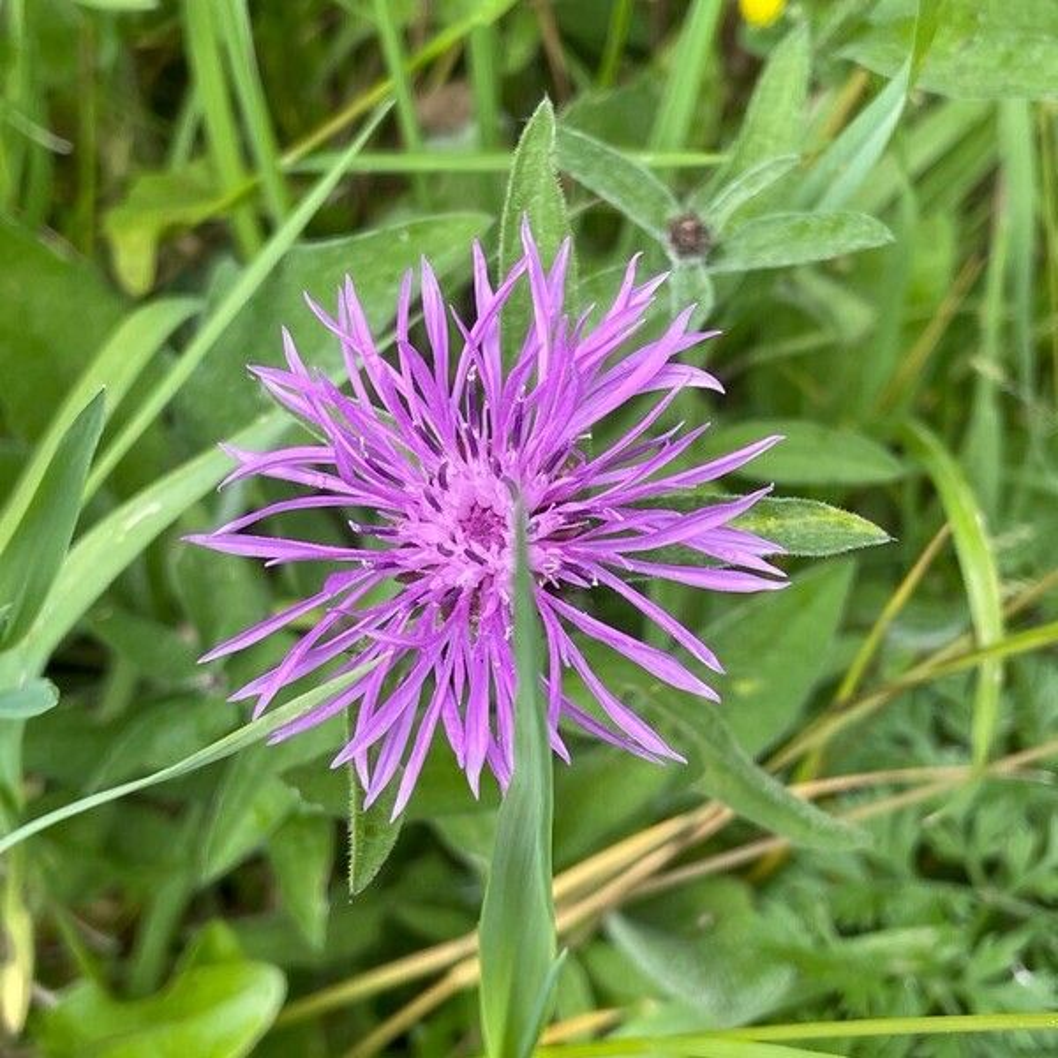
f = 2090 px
The distance from the purple floret near x=462, y=529 to the broad green leaf near x=974, y=575 is seven centimetres.
The width across the purple floret near x=462, y=529 works out to five centimetres.
